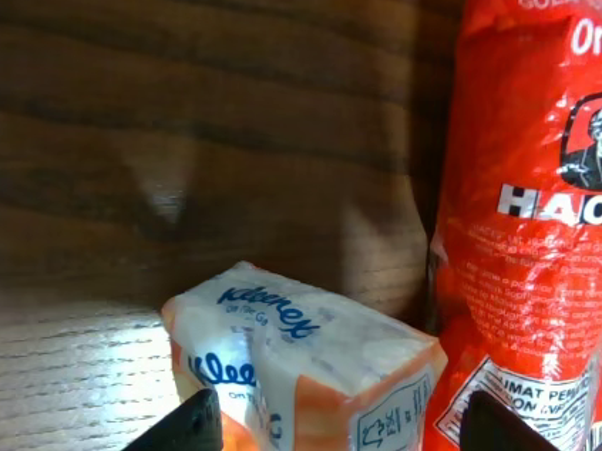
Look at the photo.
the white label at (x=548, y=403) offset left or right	Right 1.8 inches
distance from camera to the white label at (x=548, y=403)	3.8 inches
